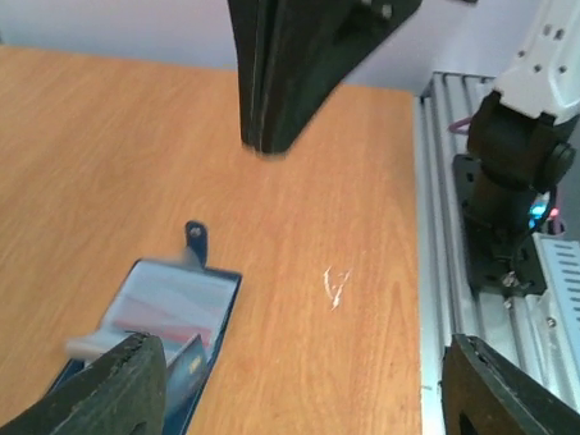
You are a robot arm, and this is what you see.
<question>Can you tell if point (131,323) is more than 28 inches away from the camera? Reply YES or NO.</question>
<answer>NO</answer>
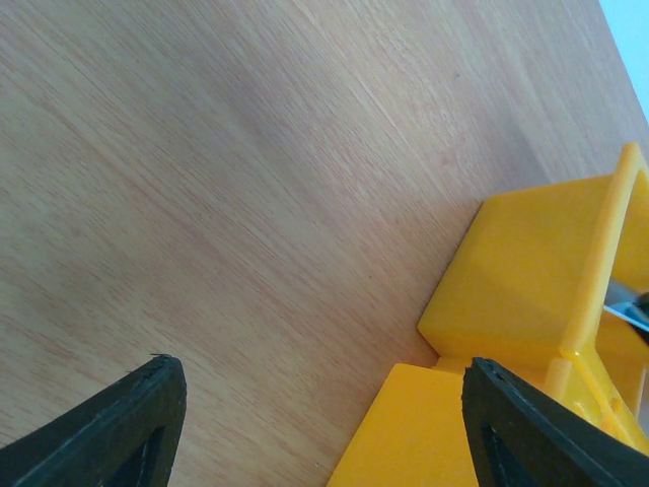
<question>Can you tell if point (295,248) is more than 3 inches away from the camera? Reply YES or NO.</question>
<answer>YES</answer>
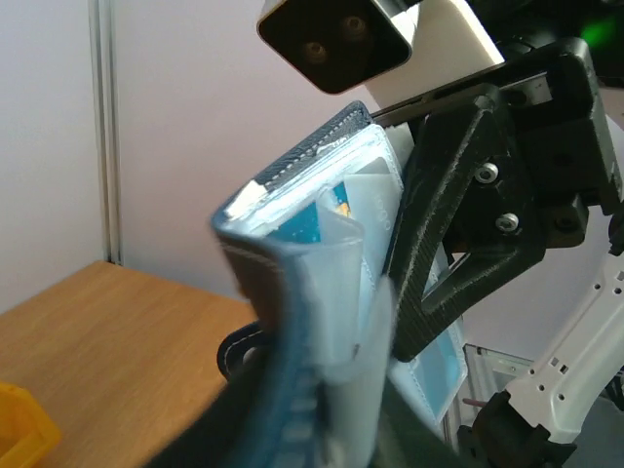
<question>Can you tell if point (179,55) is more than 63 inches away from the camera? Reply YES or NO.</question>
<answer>NO</answer>
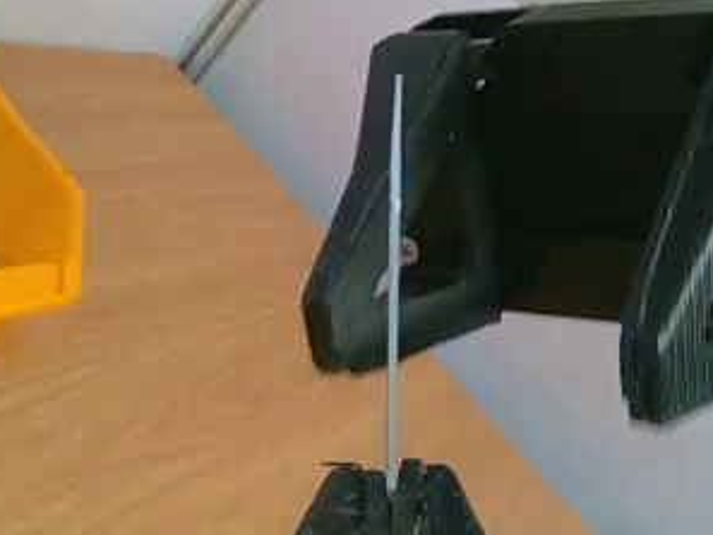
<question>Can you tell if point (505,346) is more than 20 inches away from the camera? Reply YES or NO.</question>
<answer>YES</answer>
